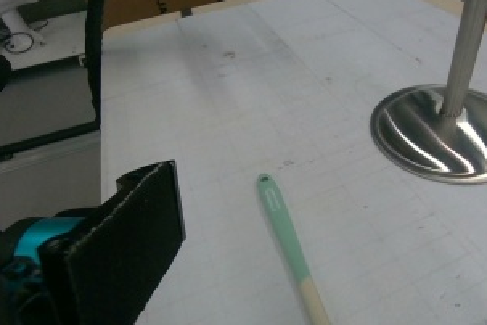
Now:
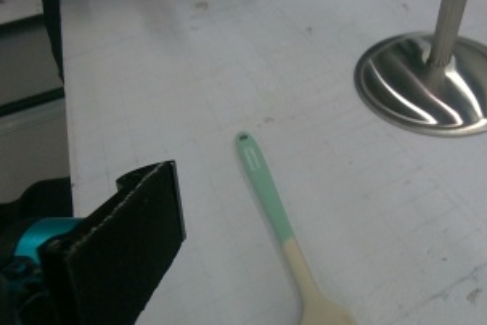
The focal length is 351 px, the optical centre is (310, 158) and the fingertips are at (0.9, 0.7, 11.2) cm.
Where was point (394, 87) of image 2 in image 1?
[408, 136]
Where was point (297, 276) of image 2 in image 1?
[313, 316]
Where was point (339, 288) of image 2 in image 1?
out of view
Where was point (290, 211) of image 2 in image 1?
[307, 251]
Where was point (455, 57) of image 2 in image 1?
[466, 108]
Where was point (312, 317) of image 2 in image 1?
out of view
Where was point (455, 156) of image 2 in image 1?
[467, 204]
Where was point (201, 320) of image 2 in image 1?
out of view
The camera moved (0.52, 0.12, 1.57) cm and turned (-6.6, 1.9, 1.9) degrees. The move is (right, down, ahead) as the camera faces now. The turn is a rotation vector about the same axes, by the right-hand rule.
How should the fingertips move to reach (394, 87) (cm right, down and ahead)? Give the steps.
In image 1: (408, 136)
Lens distortion: small
With the camera's turn undone = (408, 136) rotated by (6.6, -1.9, -1.9) degrees = (395, 92)
Disparity in y = 92 - 87 = 5 px, too small to triangulate
Depth by eye ≈ 30.9 cm
Right of the camera = (x - centre x) * depth / focal length = (394 - 310) * 30.9 / 351 = 7.4 cm
Down from the camera = (y - centre y) * depth / focal length = (87 - 158) * 30.9 / 351 = -6.3 cm
From the fingertips = (right, down, depth) - fingertips = (7.4, -6.3, 30.9) - (0.9, 0.7, 11.2) = (6.5, -7.0, 19.7) cm
Between the fingers? no
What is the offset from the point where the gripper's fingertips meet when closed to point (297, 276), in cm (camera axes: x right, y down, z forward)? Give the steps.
In image 1: (313, 316)
Lens distortion: small
With the camera's turn undone = (313, 316) rotated by (6.6, -1.9, -1.9) degrees = (306, 270)
Disparity in x = 306 - 297 = 9 px, too small to triangulate
Depth by eye ≈ 21.3 cm
Right of the camera = (x - centre x) * depth / focal length = (297 - 310) * 21.3 / 351 = -0.8 cm
Down from the camera = (y - centre y) * depth / focal length = (276 - 158) * 21.3 / 351 = 7.2 cm
From the fingertips = (right, down, depth) - fingertips = (-0.8, 7.2, 21.3) - (0.9, 0.7, 11.2) = (-1.7, 6.5, 10.1) cm
Between the fingers? no
